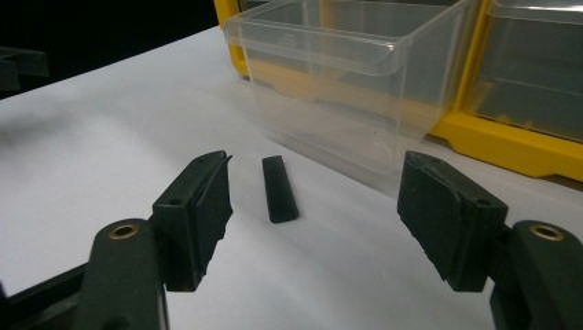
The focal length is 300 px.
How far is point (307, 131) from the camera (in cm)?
20.5
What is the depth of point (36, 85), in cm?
41.4
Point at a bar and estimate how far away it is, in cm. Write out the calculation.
Location: (279, 187)
Endpoints: (266, 191), (290, 187)
Span in pixels = √((290 - 266)² + (191 - 187)²) = 24 px
Actual span ≈ 1.6 cm
Distance = focal length × actual span / span in pixels = 300 × 1.6 / 24 = 20.0 cm
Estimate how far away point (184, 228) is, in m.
0.070
